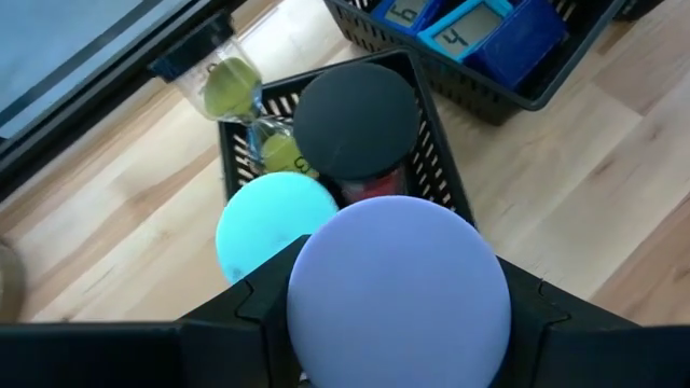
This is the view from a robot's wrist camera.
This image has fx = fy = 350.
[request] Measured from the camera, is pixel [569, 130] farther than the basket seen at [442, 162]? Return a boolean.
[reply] True
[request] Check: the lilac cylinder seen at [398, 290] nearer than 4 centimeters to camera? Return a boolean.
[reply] False
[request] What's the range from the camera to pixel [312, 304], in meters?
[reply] Roughly 0.068 meters.
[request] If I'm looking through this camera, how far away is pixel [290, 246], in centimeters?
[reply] Approximately 9.6 centimeters.
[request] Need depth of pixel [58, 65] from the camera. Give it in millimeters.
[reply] The camera is 293 millimeters from pixel [58, 65].
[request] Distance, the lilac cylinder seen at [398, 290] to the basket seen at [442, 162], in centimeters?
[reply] Straight line: 11.6 centimeters.
